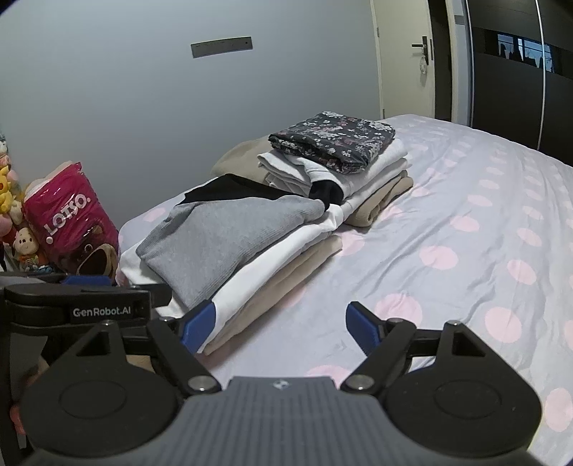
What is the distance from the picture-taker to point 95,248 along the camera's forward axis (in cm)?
107.8

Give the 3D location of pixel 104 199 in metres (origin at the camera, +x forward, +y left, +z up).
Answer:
(1.323, 1.068, 0.250)

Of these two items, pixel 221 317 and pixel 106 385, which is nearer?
pixel 106 385

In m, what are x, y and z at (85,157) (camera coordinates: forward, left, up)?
(1.148, 1.111, 0.476)

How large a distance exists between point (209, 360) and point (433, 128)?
1.39 metres

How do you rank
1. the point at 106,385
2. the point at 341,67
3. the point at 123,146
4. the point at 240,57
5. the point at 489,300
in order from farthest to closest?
the point at 341,67
the point at 240,57
the point at 123,146
the point at 489,300
the point at 106,385

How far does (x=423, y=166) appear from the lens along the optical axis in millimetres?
747

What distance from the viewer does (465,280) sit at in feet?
1.21

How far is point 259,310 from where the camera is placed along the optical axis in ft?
1.22

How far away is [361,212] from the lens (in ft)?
1.64

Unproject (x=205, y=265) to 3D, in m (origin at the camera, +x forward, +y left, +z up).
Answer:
(0.324, 0.096, -0.030)

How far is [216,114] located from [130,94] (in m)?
0.59

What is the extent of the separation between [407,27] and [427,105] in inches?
30.61

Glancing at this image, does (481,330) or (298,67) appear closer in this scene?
(481,330)

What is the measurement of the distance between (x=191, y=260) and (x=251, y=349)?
148 mm

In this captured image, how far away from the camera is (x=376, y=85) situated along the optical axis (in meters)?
2.34

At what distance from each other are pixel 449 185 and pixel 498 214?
0.17 meters

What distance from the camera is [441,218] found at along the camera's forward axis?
0.51 meters

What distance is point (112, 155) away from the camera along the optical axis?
1.25 meters

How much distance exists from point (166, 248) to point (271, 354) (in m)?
0.22

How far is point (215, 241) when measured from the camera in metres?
0.35

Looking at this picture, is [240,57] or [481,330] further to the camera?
[240,57]

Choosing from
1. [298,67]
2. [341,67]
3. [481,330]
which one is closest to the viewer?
[481,330]
